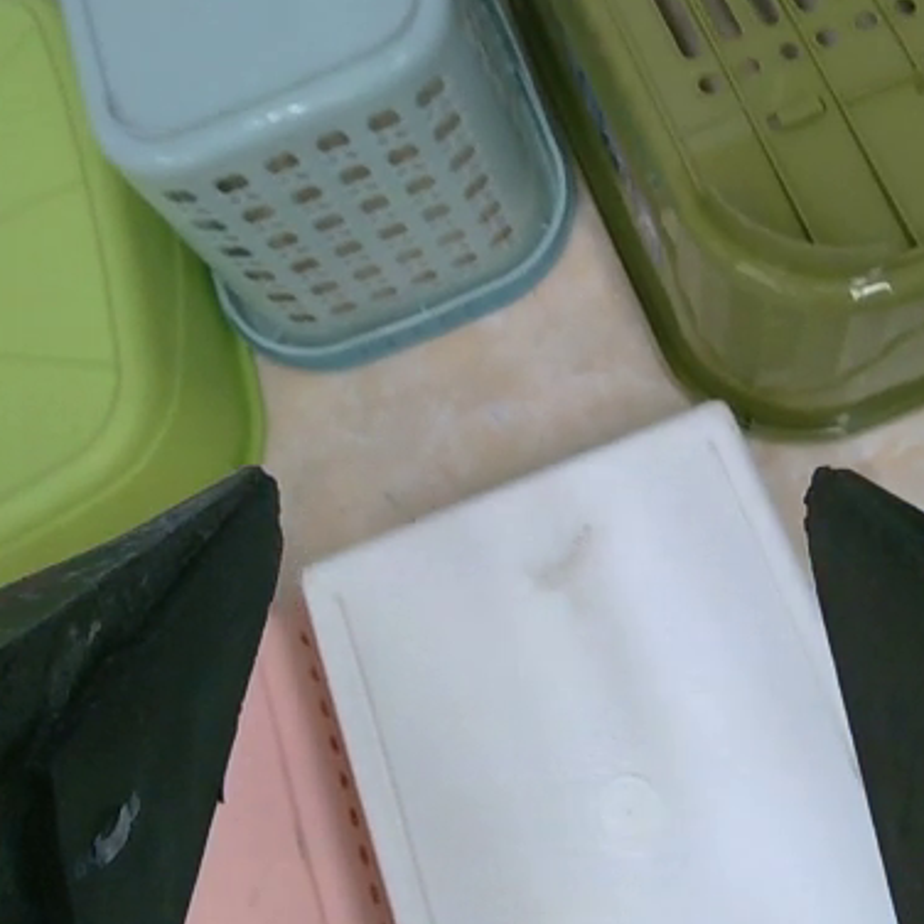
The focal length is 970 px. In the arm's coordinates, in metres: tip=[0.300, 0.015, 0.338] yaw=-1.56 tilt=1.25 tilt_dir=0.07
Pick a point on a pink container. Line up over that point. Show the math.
Pink container: pixel (291, 863)
Spot straight below the gripper: (662, 633)
Error right in the picture ≈ -0.144 m
Error up in the picture ≈ -0.083 m
Picture right, in the arm's axes = (cos(yaw), sin(yaw)) = (cos(-1.56), sin(-1.56)) = (0.011, -1.000)
Picture up, in the arm's axes = (-sin(yaw), cos(yaw)) = (1.000, 0.011)
Move = error right × picture right + error up × picture up = -0.144 × (0.011, -1.000) + (-0.083) × (1.000, 0.011) = (-0.085, 0.143) m
Goal = tip + move = (0.300, 0.015) + (-0.085, 0.143) = (0.215, 0.158) m
Distance to move = √((-0.085)² + 0.143²) = 0.166 m
Lined up before the move (within 0.02 m)? 0.166 ≥ 0.02, so no
